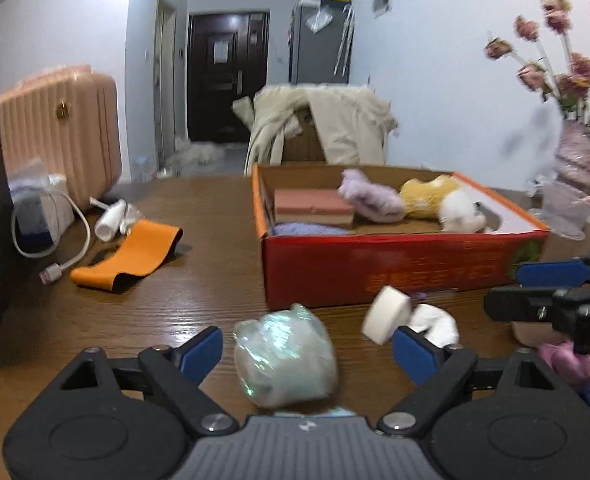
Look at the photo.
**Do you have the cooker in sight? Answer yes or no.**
no

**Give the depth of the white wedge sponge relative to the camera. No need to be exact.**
0.22 m

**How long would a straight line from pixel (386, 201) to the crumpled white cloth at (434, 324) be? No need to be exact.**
0.21 m

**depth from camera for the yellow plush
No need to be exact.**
0.42 m

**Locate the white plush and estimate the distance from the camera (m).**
(461, 217), 0.37 m

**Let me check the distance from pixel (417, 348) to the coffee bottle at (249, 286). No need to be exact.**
I don't see the coffee bottle anywhere in the frame.

